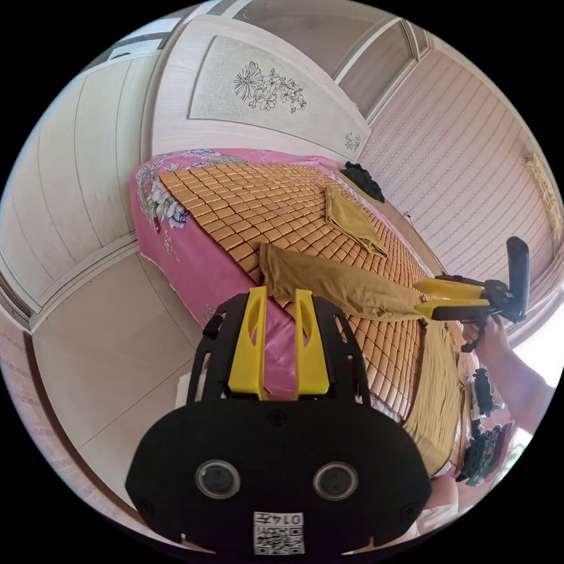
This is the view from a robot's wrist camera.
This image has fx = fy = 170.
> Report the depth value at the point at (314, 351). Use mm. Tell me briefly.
Looking through the camera, the point at (314, 351) is about 75 millimeters away.
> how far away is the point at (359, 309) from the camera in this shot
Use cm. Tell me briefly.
The point at (359, 309) sits 31.7 centimeters from the camera.
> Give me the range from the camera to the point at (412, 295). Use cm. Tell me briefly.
The point at (412, 295) is at a depth of 48.9 centimeters.
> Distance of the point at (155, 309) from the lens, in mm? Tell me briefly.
The point at (155, 309) is at a depth of 624 millimeters.
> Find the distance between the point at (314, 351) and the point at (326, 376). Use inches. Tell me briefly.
Going straight from the point at (314, 351) to the point at (326, 376) covers 0.5 inches.
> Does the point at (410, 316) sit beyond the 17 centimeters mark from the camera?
Yep.
